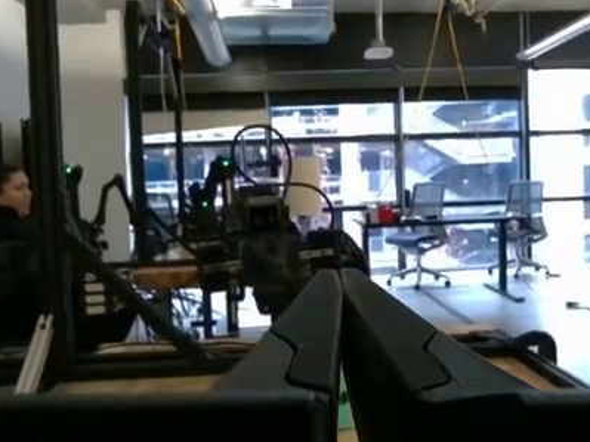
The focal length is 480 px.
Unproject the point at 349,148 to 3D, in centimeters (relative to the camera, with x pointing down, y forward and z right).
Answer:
(-72.2, 479.1, 54.4)

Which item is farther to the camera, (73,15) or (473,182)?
(473,182)

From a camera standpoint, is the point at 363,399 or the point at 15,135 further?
the point at 15,135

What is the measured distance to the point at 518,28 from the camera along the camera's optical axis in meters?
4.760

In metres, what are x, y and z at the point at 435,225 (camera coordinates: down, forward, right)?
(0.040, 4.604, 1.344)

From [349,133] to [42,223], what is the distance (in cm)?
423.9

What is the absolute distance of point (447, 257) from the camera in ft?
15.621

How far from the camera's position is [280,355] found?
0.223 ft

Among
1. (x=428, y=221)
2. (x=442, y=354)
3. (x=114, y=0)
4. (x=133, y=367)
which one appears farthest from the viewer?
(x=428, y=221)

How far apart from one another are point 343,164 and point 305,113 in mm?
640

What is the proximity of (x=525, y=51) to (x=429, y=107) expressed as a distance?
1.068 meters

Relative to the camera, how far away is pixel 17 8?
12.690 feet

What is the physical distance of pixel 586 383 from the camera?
63.5 cm

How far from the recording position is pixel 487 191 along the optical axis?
15.731 ft

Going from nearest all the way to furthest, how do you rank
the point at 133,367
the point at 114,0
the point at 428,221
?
the point at 133,367
the point at 114,0
the point at 428,221

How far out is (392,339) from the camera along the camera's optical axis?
72 mm

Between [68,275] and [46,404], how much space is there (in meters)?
0.806

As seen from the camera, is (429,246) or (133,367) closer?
(133,367)

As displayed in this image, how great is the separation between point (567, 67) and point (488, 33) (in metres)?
0.854

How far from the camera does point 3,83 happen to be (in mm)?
3627

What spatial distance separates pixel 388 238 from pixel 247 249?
4191 mm

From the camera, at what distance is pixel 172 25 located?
12.630 ft

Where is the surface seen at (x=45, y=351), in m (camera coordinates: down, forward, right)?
(0.195, 0.727, -0.375)
